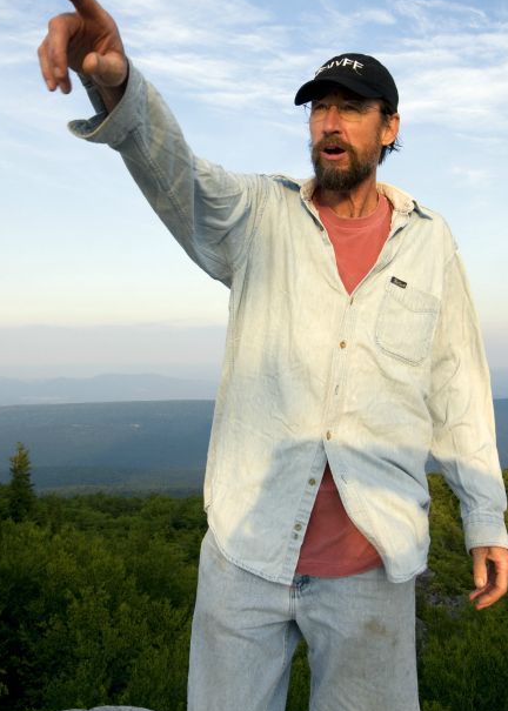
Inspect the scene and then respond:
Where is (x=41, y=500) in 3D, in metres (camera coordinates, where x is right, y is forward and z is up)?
(-9.85, 32.70, -6.71)

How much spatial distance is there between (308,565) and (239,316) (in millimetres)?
960

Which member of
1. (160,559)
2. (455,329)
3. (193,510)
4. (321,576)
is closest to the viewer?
(321,576)

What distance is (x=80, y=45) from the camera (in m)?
1.98

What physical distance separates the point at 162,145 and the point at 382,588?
170 centimetres

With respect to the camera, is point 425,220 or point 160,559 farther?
point 160,559

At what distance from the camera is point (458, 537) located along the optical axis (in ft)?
87.2

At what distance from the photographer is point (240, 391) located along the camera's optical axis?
8.64 ft

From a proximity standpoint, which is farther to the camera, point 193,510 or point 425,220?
point 193,510

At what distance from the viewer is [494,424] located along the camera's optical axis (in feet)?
9.62

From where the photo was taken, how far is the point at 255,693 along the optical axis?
2.44 m

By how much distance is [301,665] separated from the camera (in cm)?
1118

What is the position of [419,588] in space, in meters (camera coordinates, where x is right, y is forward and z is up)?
(5.40, 22.77, -7.59)

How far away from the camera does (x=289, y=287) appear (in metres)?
2.63

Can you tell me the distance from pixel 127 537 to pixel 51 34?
27483mm

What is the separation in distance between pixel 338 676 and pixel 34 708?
43.7 feet

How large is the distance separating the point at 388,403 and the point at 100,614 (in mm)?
13396

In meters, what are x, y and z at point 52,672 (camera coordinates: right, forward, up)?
(-3.95, 13.84, -6.23)

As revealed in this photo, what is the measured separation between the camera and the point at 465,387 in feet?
9.55

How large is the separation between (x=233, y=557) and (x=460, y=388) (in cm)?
118

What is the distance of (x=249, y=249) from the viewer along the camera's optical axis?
2709 mm

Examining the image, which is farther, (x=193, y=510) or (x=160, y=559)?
(x=193, y=510)

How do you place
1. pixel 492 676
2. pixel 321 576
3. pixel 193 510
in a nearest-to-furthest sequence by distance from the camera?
pixel 321 576
pixel 492 676
pixel 193 510
